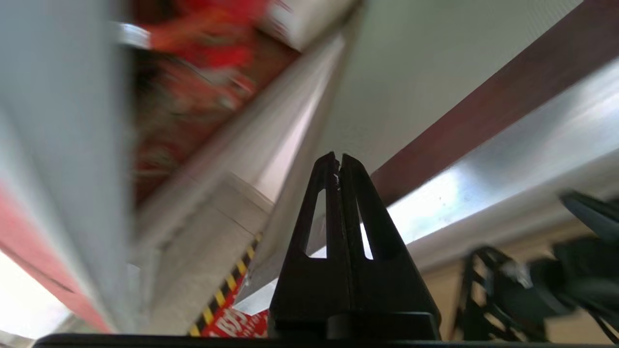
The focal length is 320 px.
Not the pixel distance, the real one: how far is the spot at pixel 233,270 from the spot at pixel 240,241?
The distance of the spot at pixel 233,270 from the spot at pixel 240,241 is about 13.6 centimetres.

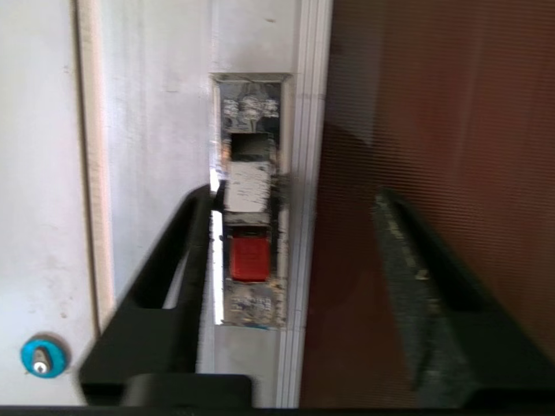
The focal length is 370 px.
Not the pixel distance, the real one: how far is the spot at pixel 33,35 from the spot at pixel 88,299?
The distance of the spot at pixel 33,35 from the spot at pixel 88,299 is about 24.7 centimetres.

